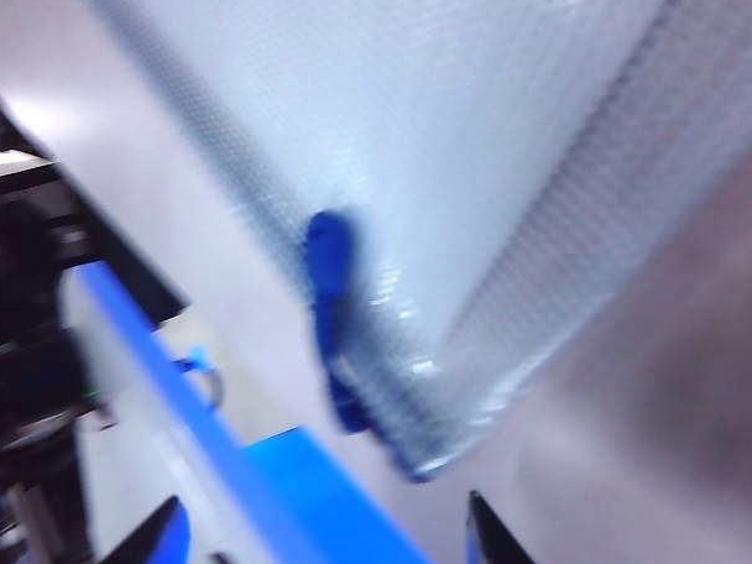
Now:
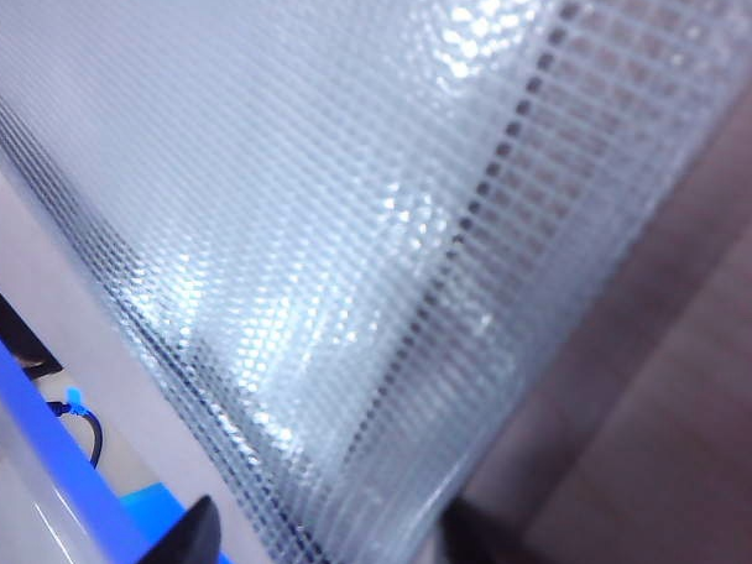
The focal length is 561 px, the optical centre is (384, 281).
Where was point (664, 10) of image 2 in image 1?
out of view
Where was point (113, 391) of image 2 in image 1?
[266, 352]
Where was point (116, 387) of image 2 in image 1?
[271, 349]
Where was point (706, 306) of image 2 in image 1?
out of view
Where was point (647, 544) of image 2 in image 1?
out of view
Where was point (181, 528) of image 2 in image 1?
on the gripper
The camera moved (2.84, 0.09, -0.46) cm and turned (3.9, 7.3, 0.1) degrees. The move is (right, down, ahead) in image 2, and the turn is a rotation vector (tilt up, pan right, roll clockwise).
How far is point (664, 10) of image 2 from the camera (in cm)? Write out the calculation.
Same point in image 1: out of view, so can't triangulate
Estimated depth ≈ 6.6 cm
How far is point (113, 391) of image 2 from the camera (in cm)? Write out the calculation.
Same point in image 1: (266, 352)
Lens distortion: small
With the camera's turn undone = (266, 352) rotated by (-3.9, -7.3, -0.1) degrees = (187, 395)
Disparity in x = 187 - 113 = 74 px
Pixels from centre = 187 - 384 = -197 px
Depth = (focal length · move right - pixels from centre · move ahead) / disparity = (561 · 2.84 - (-197) · (-0.46)) / 74 = (1593.24 - 90.62) / 74 = 1502.62 / 74 = 20.3 cm
